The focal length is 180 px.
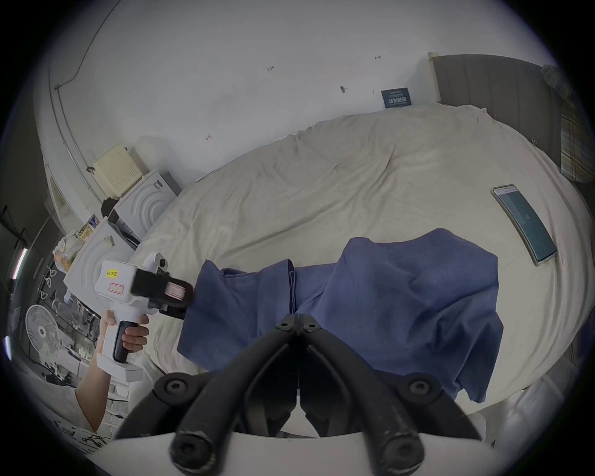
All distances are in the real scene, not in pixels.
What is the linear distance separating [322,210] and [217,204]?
0.423m

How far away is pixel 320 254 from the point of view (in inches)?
10.21

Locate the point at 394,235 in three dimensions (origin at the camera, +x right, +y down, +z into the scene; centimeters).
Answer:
(13.7, -0.4, 22.5)

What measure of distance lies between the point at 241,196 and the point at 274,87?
0.813 meters

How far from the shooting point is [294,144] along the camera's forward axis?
70.8 cm

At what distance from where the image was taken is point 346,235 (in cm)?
26.2

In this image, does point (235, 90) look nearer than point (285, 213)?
No

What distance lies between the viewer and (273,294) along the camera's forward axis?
0.210m

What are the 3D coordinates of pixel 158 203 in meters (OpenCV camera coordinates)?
(-1.169, -0.293, 1.171)

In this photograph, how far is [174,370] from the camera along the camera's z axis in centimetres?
20.7

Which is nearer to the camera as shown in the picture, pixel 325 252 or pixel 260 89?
pixel 325 252

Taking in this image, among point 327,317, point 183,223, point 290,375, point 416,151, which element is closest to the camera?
point 290,375

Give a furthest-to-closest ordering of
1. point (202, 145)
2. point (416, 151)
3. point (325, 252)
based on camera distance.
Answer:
1. point (202, 145)
2. point (416, 151)
3. point (325, 252)

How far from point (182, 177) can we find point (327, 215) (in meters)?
1.629

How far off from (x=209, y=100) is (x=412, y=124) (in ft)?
3.978

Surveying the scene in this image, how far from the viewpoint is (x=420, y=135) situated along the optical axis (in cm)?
36.4

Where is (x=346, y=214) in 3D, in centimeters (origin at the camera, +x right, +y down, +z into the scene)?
(8.3, -3.9, 29.0)

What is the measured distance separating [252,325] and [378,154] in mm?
434

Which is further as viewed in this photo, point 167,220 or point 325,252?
point 167,220

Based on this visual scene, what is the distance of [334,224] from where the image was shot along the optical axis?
11.29 inches

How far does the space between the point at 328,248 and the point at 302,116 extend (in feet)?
3.290

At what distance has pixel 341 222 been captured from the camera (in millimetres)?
285

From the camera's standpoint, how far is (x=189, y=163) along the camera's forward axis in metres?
1.249
